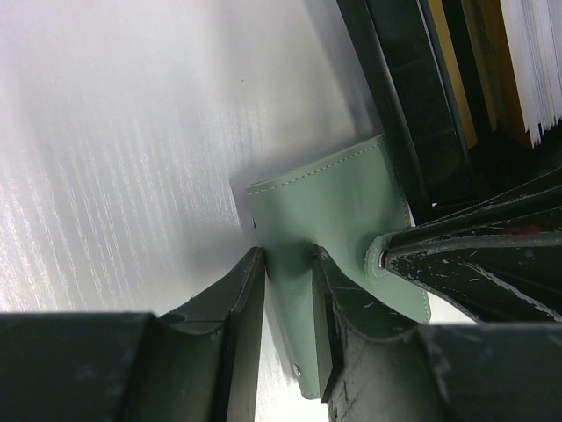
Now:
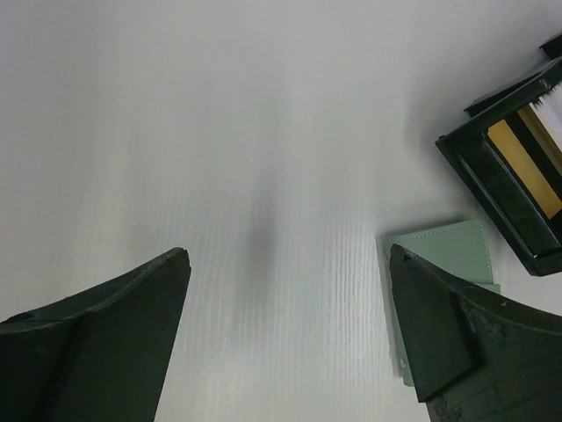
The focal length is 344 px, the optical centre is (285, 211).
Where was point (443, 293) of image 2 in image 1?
on the gripper
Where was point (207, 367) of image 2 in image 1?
out of view
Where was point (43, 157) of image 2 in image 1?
out of view
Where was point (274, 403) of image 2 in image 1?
out of view
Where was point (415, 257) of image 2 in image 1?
on the gripper
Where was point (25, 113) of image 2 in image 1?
out of view
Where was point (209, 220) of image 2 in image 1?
out of view
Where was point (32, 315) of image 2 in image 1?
on the gripper
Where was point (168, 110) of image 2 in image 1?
out of view
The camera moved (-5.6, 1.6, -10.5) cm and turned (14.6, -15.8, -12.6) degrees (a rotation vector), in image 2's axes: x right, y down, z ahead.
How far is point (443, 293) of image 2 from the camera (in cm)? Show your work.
Same point in image 1: it moves with the camera, so can't triangulate
Estimated depth: about 9.6 cm
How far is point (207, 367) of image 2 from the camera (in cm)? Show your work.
Same point in image 1: out of view, so can't triangulate
Estimated depth: about 22.4 cm
